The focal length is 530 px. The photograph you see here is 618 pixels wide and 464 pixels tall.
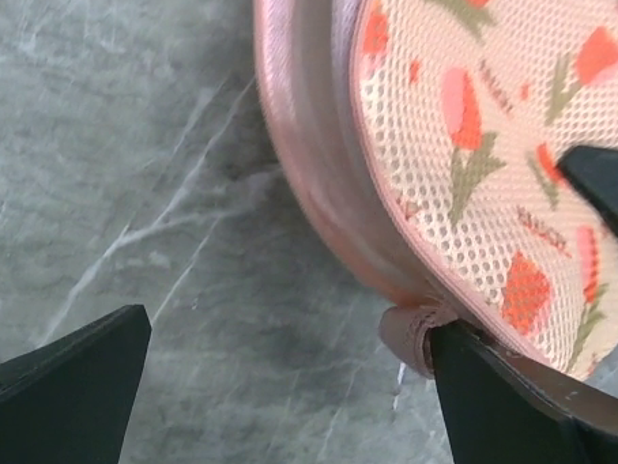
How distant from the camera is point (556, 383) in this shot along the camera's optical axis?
92mm

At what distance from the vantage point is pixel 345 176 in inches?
5.49

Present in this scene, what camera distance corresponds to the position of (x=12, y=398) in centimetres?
8.3

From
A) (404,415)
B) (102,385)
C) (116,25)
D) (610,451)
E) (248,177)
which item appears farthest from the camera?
(404,415)

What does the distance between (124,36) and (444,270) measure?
0.16m

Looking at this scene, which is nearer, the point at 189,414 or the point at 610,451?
the point at 610,451

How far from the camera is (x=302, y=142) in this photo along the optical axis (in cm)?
14.2

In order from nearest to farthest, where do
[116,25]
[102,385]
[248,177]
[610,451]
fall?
[610,451] < [102,385] < [116,25] < [248,177]

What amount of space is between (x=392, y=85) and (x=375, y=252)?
4.3 centimetres

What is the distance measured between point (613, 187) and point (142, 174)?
6.86 inches

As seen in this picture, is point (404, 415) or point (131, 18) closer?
point (131, 18)

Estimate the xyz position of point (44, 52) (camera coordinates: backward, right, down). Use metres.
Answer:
(-0.195, -0.096, -0.065)

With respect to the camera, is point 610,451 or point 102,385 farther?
point 102,385

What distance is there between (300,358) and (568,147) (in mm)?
142

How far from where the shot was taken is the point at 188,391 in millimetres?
213

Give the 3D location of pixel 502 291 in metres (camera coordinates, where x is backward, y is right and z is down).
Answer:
(-0.130, 0.048, 0.015)

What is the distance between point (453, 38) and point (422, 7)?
1.6cm

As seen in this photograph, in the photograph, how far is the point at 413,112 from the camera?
130mm

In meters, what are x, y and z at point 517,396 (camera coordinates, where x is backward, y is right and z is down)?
(-0.087, 0.035, 0.028)

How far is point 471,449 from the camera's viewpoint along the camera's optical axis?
11.2 cm

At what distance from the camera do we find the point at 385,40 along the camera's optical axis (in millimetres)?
125

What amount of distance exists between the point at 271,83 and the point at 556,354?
0.10m

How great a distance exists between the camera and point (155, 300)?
0.21 metres
